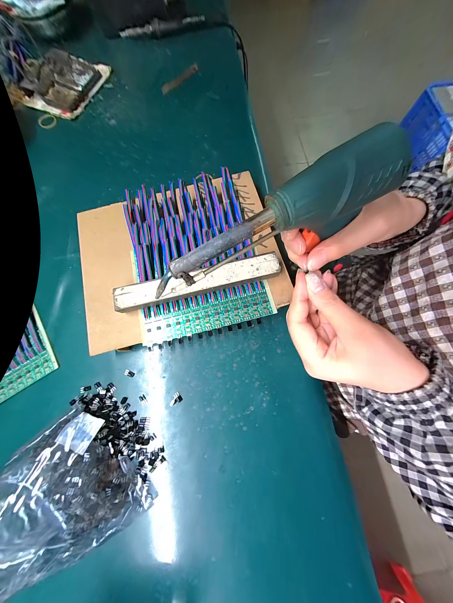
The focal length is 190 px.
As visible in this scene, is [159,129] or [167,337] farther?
[159,129]

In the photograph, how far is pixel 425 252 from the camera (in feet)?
0.568

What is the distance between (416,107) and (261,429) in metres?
1.829

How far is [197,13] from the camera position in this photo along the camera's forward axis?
0.419 m

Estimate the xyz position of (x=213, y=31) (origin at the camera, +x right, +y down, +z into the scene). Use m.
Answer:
(-0.030, -0.608, 0.432)

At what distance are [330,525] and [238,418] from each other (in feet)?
0.453

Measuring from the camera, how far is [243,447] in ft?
0.753

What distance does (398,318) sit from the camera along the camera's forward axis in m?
0.190

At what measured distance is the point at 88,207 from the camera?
32.9 centimetres

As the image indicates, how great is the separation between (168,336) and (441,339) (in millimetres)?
256

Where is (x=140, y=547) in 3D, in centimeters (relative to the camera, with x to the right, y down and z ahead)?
(-13.5, 38.7, 30.2)

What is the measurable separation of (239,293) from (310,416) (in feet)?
0.573

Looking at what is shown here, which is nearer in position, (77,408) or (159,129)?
(77,408)

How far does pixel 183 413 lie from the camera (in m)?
0.241

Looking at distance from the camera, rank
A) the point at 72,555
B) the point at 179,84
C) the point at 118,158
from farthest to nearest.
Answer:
the point at 179,84 → the point at 118,158 → the point at 72,555

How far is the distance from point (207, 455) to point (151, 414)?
84 millimetres

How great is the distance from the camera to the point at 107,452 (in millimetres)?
222

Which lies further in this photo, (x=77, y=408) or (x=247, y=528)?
(x=77, y=408)

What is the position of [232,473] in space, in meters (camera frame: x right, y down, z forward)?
(0.007, 0.200, 0.223)

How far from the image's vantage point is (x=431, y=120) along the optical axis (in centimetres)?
101.0

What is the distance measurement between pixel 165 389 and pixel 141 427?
0.051 metres

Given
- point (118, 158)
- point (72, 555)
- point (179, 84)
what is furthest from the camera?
point (179, 84)

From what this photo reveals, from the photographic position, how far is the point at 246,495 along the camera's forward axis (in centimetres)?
21.7
